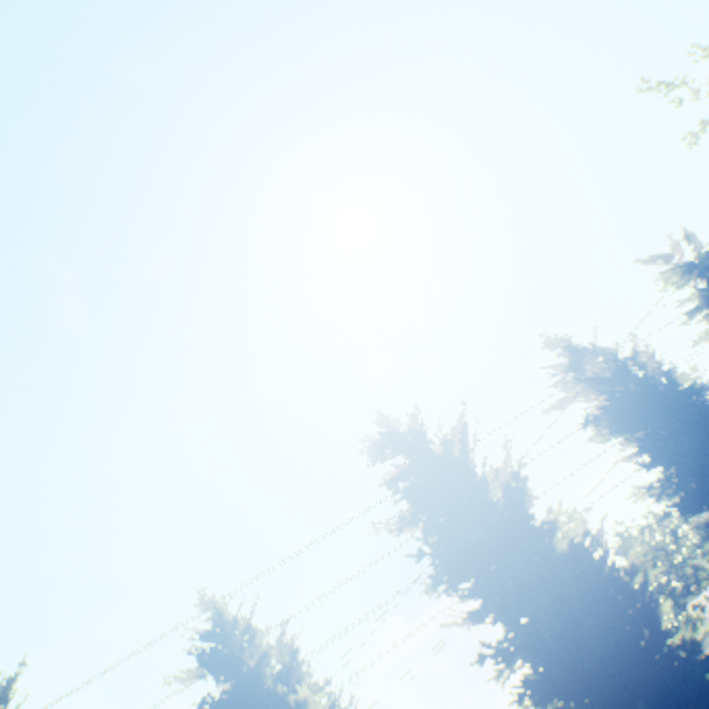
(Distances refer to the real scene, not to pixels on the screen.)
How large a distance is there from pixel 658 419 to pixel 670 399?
66 centimetres

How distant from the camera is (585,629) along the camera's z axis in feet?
36.6

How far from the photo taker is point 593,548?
42.2ft

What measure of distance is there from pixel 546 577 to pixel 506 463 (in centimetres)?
235

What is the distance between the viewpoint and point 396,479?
15.5 meters

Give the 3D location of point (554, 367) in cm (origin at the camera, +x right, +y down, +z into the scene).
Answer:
(549, 45, 1842)

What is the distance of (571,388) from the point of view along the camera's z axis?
17.3 metres

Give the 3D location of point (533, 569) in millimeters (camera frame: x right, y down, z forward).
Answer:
(3603, 4372, 13264)

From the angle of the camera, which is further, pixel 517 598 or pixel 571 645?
pixel 517 598

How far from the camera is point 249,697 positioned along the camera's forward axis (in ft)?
36.2

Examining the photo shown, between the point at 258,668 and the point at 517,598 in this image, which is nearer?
the point at 258,668

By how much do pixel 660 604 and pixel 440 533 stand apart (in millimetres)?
4369

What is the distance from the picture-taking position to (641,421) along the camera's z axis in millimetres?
15975

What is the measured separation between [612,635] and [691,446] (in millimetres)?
5229

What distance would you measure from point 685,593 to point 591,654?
186 ft

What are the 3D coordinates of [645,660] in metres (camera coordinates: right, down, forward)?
(5.11, 5.42, 11.56)

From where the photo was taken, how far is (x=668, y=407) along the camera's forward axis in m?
15.5

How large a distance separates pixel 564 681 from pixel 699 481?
17.7 feet

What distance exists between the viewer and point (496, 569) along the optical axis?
13.6 m

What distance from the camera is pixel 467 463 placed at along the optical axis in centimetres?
1471
